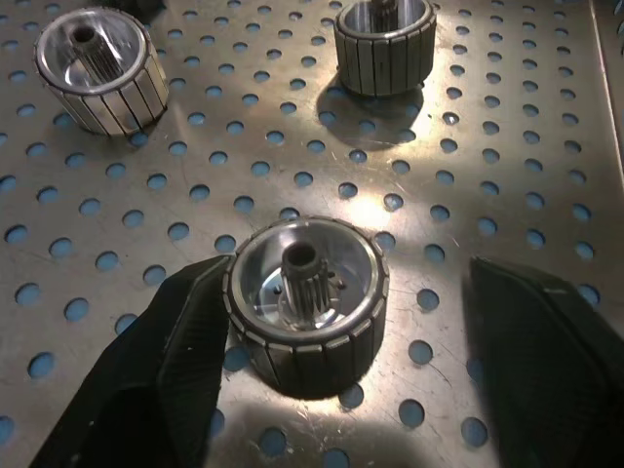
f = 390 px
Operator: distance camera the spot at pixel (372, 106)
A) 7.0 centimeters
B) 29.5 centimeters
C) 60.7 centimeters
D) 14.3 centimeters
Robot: D
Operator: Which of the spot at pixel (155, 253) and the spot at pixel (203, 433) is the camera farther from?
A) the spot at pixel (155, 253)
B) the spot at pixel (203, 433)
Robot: A
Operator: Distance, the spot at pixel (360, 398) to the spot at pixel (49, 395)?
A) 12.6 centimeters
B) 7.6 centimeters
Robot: B
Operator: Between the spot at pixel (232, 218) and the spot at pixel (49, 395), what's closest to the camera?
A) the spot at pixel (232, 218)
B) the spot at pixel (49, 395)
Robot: B
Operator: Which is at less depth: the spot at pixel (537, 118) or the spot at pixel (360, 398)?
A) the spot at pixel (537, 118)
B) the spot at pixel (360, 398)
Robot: B
